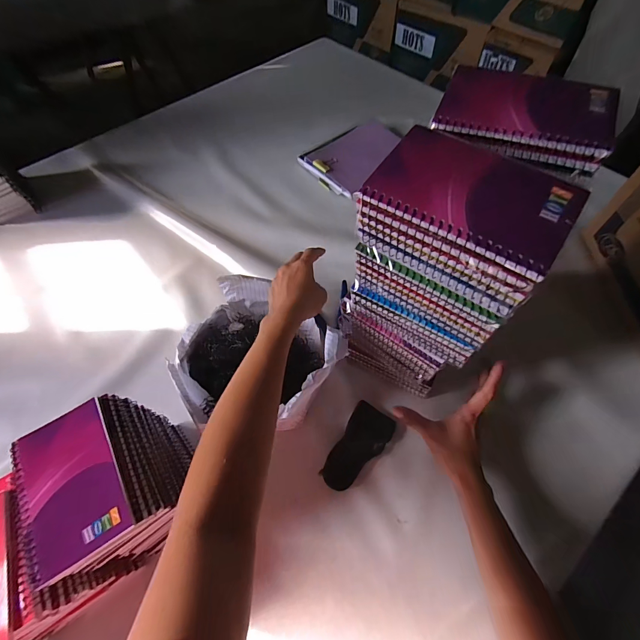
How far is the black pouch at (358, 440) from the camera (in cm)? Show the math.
Edges: (381, 411), (335, 491)
True size ≈ 12.6 cm
Size in the image = √((381 - 335)² + (491 - 411)²) = 92 px
Focal length ≈ 340 px
Depth = focal length × true size / size in the image = 340 × 12.6 / 92 = 46.6 cm
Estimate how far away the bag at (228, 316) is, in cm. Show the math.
Edges: (270, 281), (185, 406)
True size ≈ 21.6 cm
Size in the image = √((270 - 185)² + (406 - 281)²) = 151 px
Depth = focal length × true size / size in the image = 340 × 21.6 / 151 = 48.6 cm
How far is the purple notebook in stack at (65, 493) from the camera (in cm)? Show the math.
Edges: (33, 431), (77, 571)
True size ≈ 13.0 cm
Size in the image = √((77 - 33)² + (571 - 431)²) = 147 px
Depth = focal length × true size / size in the image = 340 × 13.0 / 147 = 30.1 cm
